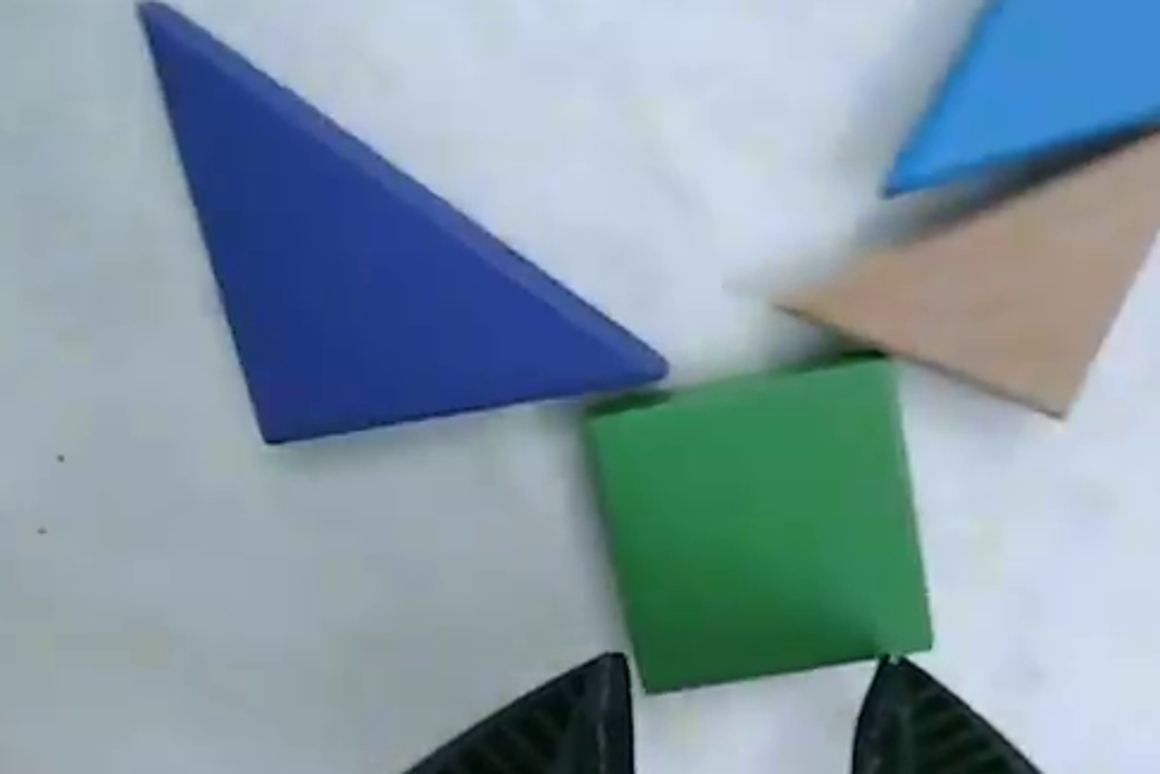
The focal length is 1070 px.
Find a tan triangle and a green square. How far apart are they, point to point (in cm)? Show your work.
Tan triangle: pixel (1025, 277), depth: about 11.1 cm
Green square: pixel (761, 517), depth: about 12.2 cm
Gap in the image plane: about 3.6 cm
Depth gap = 12.2 - 11.1 = 1.1 cm
Straight-line distance = sqrt(gap in the image plane^2 + depth gap^2) = sqrt(3.6^2 + 1.1^2) = 3.8 cm
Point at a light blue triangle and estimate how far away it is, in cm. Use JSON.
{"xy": [1108, 53], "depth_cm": 10.2}
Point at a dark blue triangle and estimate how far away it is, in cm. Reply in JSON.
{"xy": [358, 253], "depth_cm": 11.5}
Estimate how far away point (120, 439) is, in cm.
13.4
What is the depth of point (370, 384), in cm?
12.0
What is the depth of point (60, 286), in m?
0.128
